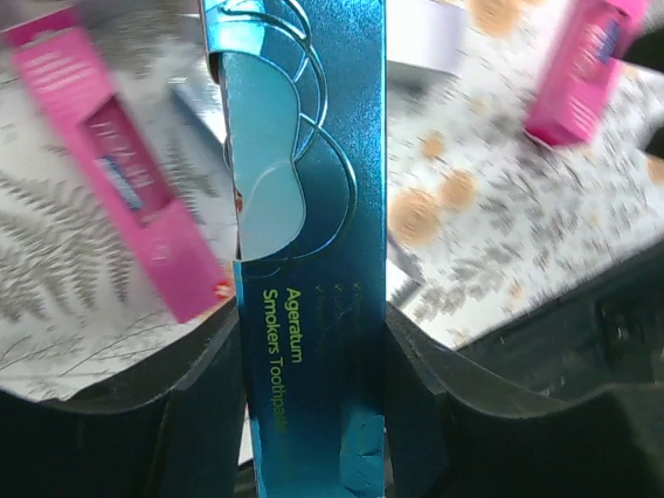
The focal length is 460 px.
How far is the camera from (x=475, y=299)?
359 mm

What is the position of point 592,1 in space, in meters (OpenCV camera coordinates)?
(0.197, -0.188, 0.352)

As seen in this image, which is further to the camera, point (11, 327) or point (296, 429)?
point (11, 327)

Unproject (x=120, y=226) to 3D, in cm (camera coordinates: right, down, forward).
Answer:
(-11.1, -1.2, 23.6)

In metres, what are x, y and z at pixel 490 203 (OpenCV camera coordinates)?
(0.122, -0.035, 0.357)

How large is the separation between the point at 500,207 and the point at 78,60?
0.979 ft

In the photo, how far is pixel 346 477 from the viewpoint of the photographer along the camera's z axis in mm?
132

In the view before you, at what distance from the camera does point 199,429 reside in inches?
3.33

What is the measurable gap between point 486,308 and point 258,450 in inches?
10.91

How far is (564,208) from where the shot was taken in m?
0.38

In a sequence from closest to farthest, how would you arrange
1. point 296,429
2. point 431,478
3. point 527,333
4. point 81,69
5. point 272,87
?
point 431,478 < point 272,87 < point 296,429 < point 81,69 < point 527,333

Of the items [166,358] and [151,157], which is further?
[151,157]

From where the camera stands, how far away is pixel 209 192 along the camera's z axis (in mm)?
282

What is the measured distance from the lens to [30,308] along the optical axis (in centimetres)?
25.2

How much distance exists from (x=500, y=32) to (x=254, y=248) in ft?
1.05

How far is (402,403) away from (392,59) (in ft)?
0.76

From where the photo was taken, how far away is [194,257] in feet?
0.82

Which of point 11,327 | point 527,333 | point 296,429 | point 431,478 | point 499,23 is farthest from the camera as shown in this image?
point 527,333

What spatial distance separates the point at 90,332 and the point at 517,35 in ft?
1.20

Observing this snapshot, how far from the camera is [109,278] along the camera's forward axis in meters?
0.27

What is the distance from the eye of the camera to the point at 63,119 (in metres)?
0.22
